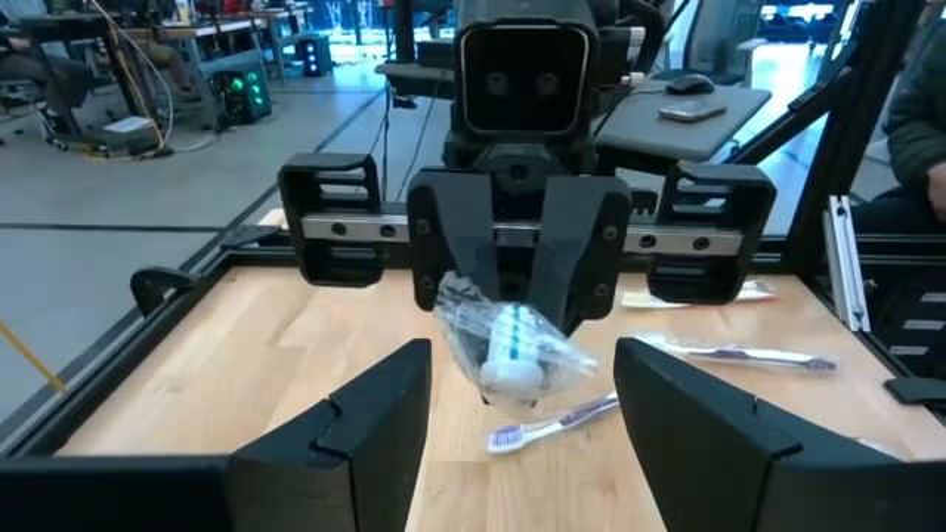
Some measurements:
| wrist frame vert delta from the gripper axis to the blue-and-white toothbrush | Down by 8 inches. |
